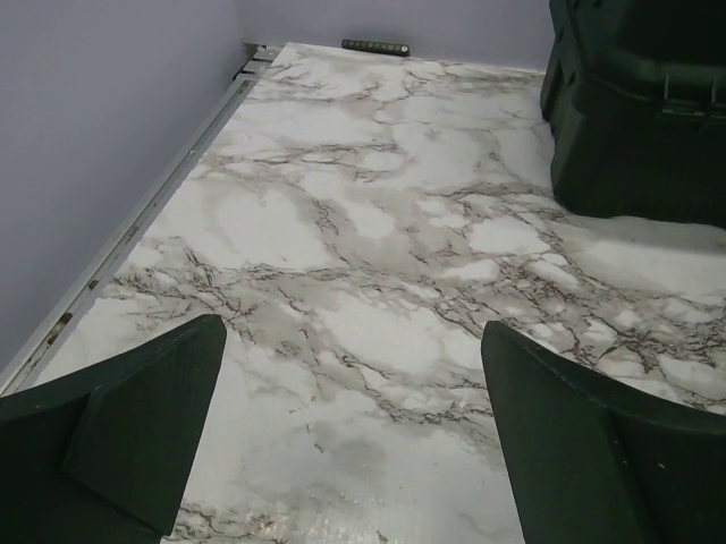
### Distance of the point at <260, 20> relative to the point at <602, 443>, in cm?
I get 57.4cm.

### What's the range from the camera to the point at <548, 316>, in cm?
It's roughly 28.9cm from the lens.

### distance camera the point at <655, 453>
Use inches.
It's about 2.3in away.

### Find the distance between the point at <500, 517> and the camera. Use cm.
Estimated at 21.9cm.

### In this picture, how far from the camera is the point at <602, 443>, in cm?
About 7.1cm.

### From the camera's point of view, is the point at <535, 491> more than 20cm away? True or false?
False.

